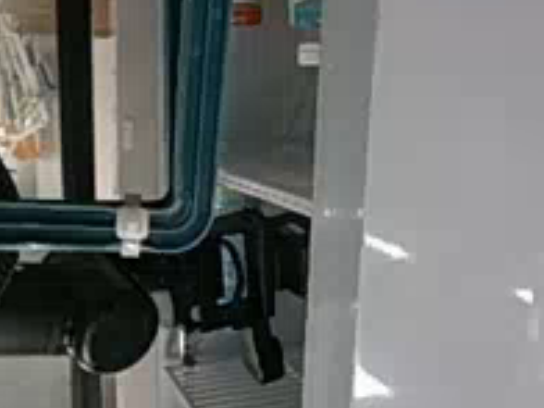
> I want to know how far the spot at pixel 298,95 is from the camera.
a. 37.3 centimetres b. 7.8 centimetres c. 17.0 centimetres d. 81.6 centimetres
d.
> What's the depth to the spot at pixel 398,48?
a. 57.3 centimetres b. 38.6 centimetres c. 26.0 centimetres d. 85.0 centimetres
c.
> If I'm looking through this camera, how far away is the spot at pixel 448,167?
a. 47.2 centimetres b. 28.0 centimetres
b.
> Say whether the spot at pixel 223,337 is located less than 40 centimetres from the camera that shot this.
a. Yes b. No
b.
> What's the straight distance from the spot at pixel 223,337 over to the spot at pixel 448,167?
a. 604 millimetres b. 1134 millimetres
a.
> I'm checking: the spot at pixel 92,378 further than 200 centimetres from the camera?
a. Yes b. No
b.
